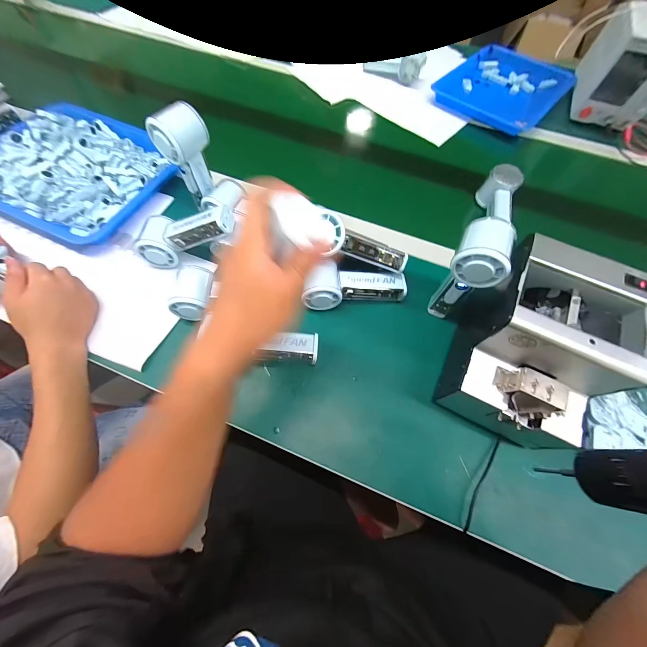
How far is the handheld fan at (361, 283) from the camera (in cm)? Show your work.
Edge pixels: (303, 293), (405, 280)
Real size ~ 15.2 cm
Size in the image = sqrt((405 - 303)**2 + (293 - 280)**2) = 103 px
Focal length ~ 280 px
Depth = focal length * real size / size in the image = 280 * 15.2 / 103 = 41.3 cm
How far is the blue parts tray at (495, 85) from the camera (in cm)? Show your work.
Edge pixels: (432, 89), (575, 76)
Real size ~ 35.6 cm
Size in the image = sqrt((575 - 432)**2 + (89 - 76)**2) = 144 px
Depth = focal length * real size / size in the image = 280 * 35.6 / 144 = 69.2 cm
